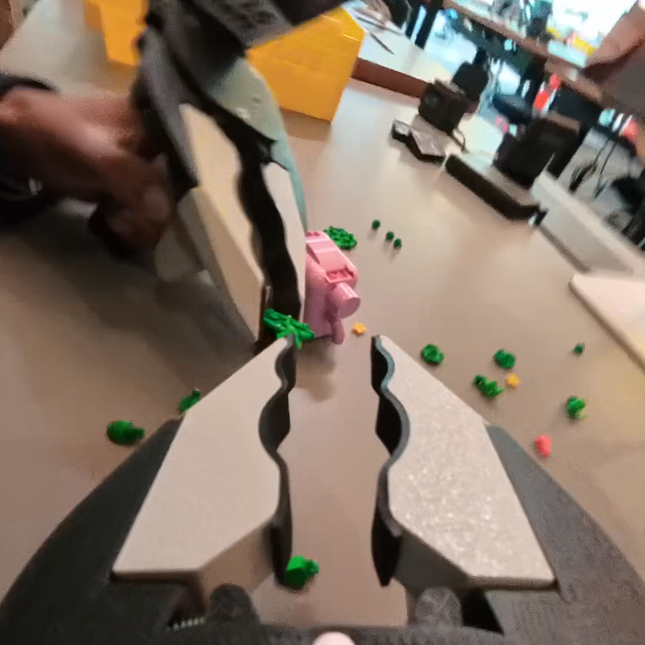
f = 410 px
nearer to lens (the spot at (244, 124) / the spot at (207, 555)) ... spot at (207, 555)
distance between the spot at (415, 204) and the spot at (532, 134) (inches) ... 11.2
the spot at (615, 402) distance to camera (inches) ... 11.9
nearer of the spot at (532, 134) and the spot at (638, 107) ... spot at (638, 107)
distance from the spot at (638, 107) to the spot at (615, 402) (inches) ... 11.2
